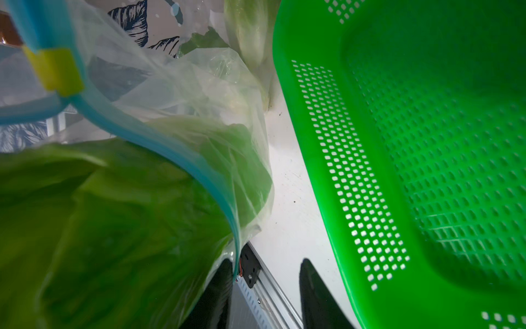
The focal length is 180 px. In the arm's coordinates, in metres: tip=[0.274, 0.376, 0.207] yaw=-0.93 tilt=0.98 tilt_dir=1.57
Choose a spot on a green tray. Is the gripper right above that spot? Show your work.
Green tray: at (402, 77)
Going straight down, the gripper lands at: (376, 221)
Offset right in the image ≈ 0.017 m
Offset up in the image ≈ 0.148 m
Image right, in the arm's axes = (cos(yaw), sin(yaw)) = (cos(-0.93), sin(-0.93)) = (0.598, -0.802)
Image up, in the arm's axes = (-sin(yaw), cos(yaw)) = (0.802, 0.598)
Move = offset right * image right + offset up * image up = 0.017 * (0.598, -0.802) + 0.148 * (0.802, 0.598) = (0.129, 0.075) m
Goal = tip + move = (0.274, 0.376) + (0.129, 0.075) = (0.403, 0.451) m
Distance to move = sqrt(0.129^2 + 0.075^2) = 0.149 m
Lined up (within 0.02 m)? 0.149 >= 0.02, so no
